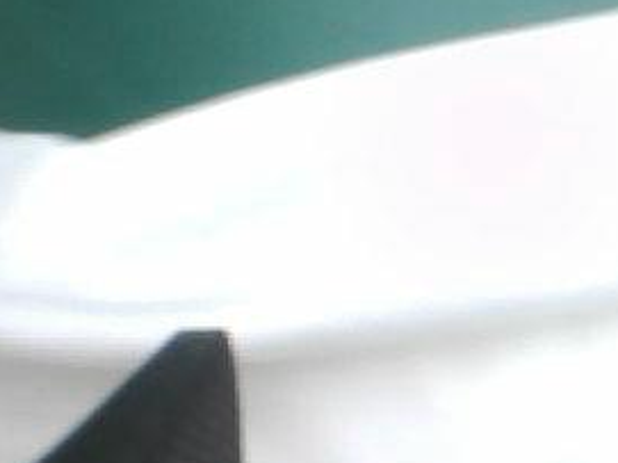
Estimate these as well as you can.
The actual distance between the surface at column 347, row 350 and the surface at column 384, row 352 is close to 0.3 inches.
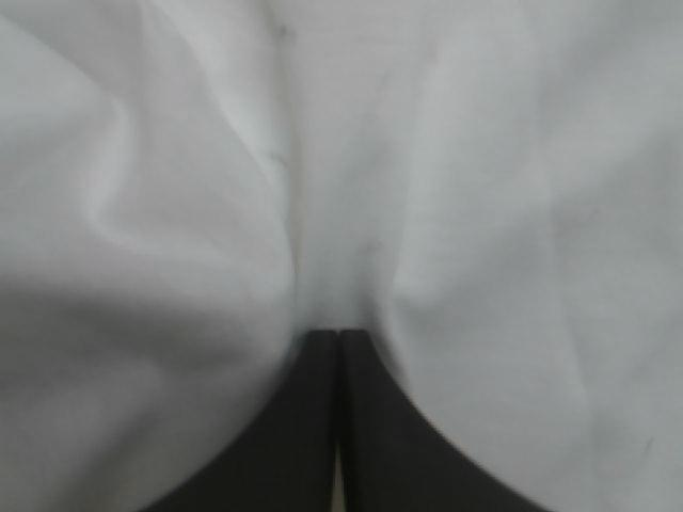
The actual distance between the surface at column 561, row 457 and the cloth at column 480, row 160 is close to 3.1 inches.
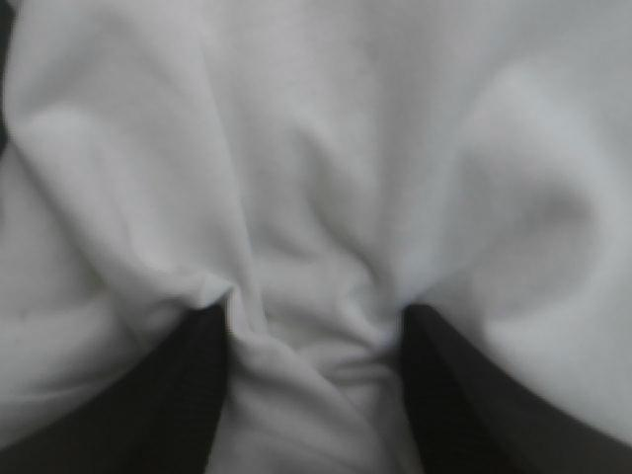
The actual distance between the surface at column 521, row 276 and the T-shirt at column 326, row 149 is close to 2.3 inches.
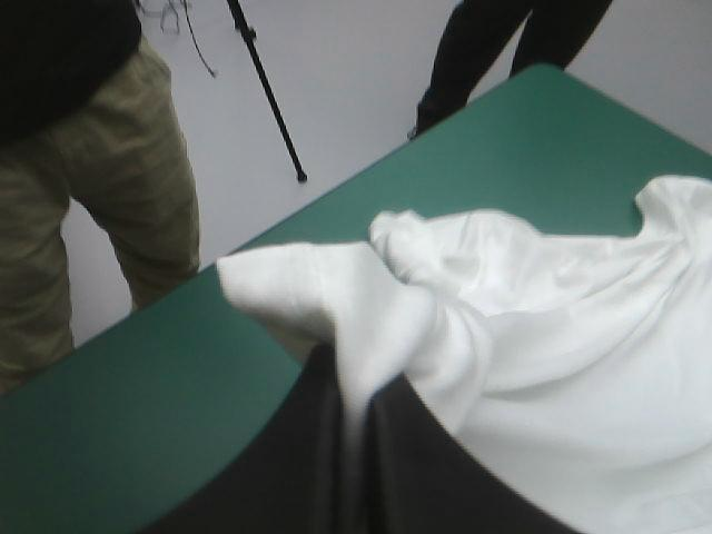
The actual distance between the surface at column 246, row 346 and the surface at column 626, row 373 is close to 13.9 inches.
